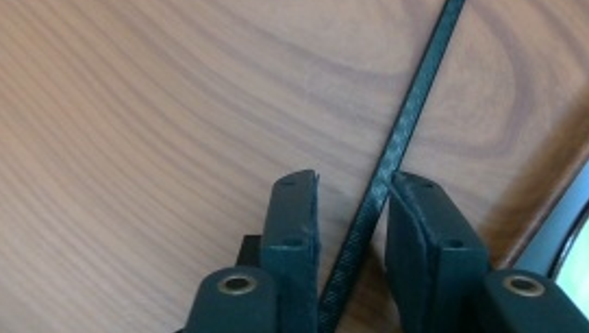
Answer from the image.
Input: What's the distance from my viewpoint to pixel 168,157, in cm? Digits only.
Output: 12.0
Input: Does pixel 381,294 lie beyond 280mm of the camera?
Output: No.
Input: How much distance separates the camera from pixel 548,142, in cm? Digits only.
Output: 12.5
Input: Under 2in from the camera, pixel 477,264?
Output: No.
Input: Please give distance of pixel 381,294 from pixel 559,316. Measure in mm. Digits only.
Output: 55
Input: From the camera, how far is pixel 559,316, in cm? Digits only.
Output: 6.1
